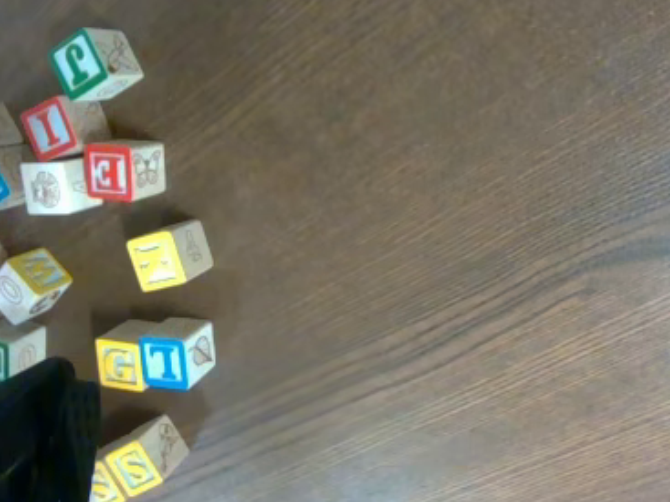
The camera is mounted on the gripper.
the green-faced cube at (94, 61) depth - 31.4 cm.
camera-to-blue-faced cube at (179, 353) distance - 33.3 cm.
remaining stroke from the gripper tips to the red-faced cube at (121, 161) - 22.3 cm.
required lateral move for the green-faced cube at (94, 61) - Left.
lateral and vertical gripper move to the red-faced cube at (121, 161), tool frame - Left 13.9 cm; down 5.3 cm.
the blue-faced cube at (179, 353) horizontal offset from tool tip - Left 11.1 cm.
